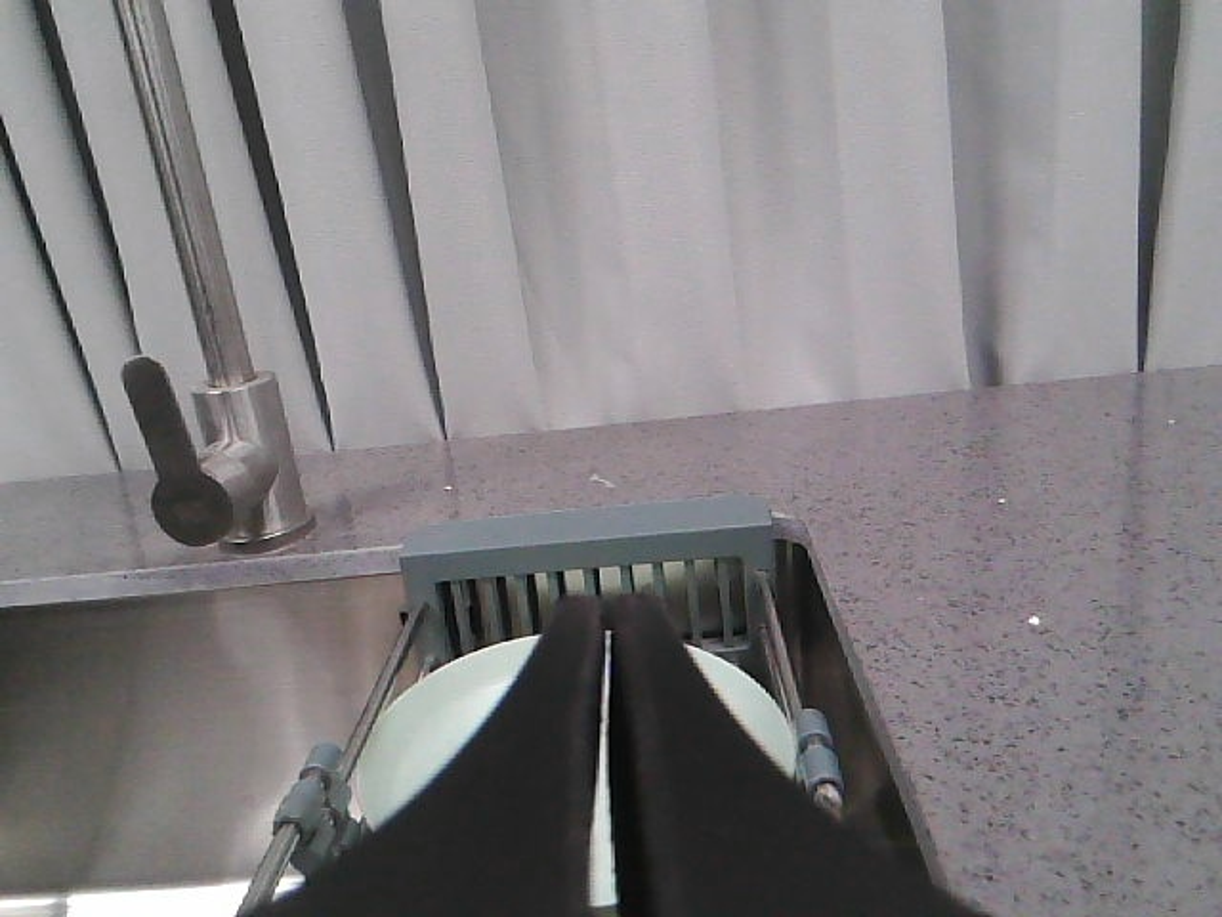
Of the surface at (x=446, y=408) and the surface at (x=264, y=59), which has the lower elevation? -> The surface at (x=446, y=408)
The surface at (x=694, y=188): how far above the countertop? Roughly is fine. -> Around 147 mm
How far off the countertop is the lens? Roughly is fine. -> Around 198 mm
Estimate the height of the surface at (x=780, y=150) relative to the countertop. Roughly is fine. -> Around 162 mm
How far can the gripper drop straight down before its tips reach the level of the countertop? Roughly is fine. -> Around 131 mm
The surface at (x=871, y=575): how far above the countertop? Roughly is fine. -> Around 0 mm
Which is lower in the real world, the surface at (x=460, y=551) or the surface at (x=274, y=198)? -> The surface at (x=460, y=551)
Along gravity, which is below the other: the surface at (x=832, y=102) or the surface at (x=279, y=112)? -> The surface at (x=832, y=102)
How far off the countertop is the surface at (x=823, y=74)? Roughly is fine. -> Around 203 mm
